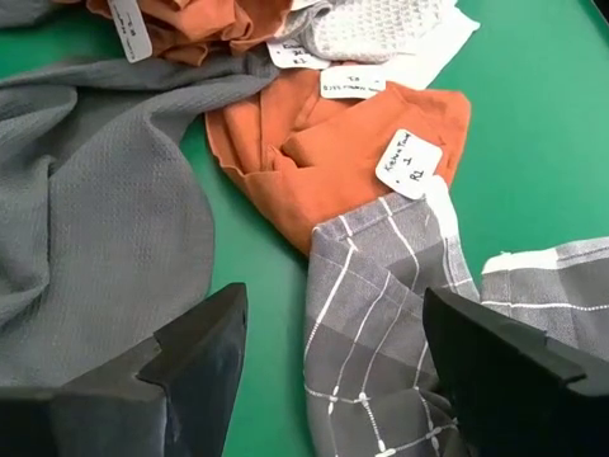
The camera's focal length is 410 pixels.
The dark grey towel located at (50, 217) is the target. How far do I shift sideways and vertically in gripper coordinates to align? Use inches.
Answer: left 6.4 inches, down 0.9 inches
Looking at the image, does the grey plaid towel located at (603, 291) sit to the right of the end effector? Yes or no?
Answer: yes
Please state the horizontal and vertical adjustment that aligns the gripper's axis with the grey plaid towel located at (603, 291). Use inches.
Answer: right 4.8 inches, down 1.3 inches
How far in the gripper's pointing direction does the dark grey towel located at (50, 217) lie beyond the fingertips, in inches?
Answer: 5.5 inches
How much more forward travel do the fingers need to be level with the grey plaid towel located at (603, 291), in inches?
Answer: 2.5 inches
